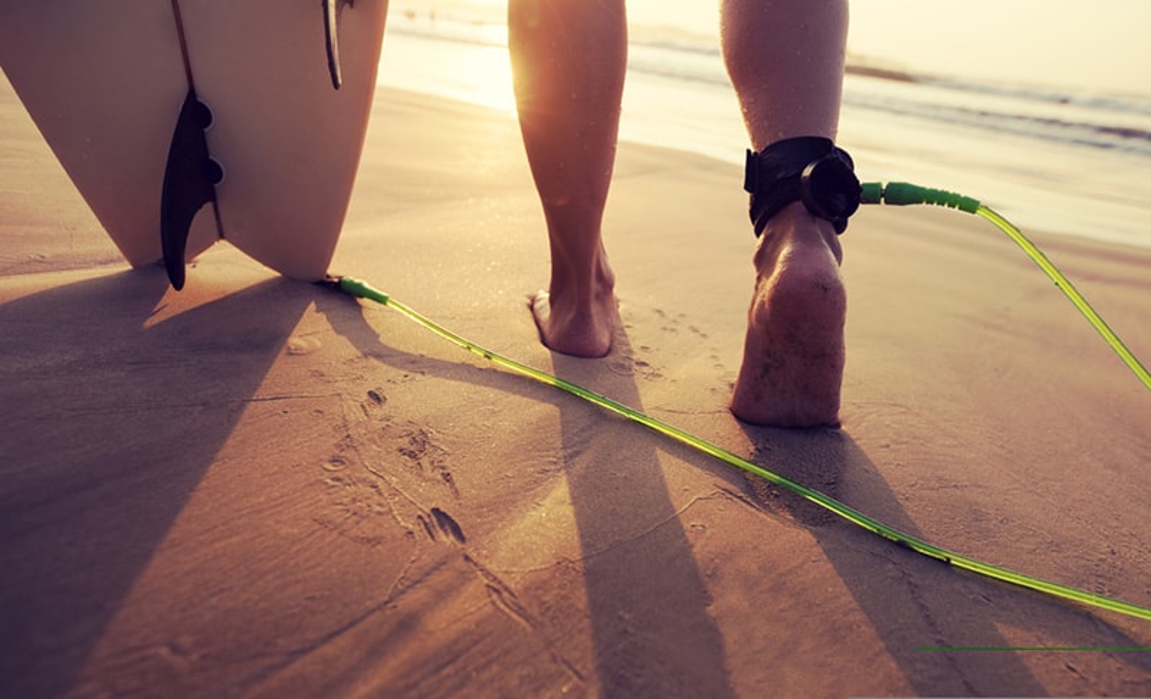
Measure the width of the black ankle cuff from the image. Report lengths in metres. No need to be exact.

0.05

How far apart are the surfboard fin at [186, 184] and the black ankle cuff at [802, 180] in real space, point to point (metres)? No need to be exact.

0.48

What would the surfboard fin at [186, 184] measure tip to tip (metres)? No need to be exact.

0.16

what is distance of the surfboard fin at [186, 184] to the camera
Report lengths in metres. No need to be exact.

0.70

